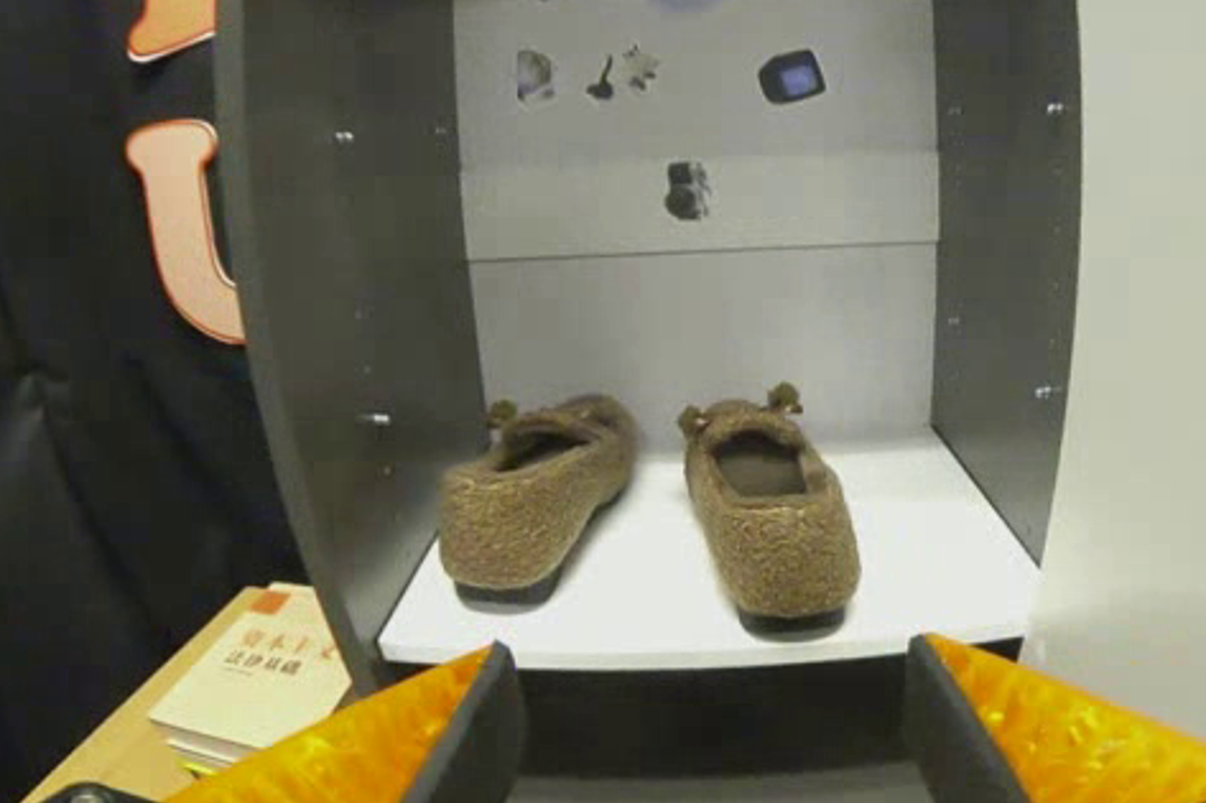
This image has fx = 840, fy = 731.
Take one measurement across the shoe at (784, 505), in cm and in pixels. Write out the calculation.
Physical size ≈ 6.8 cm
Opposite edges: (705, 532), (840, 487)
Apparent size = √((840 − 705)² + (532 − 487)²) = 142 px
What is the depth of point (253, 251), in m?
0.295
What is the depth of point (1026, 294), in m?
0.405
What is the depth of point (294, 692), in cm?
52.8
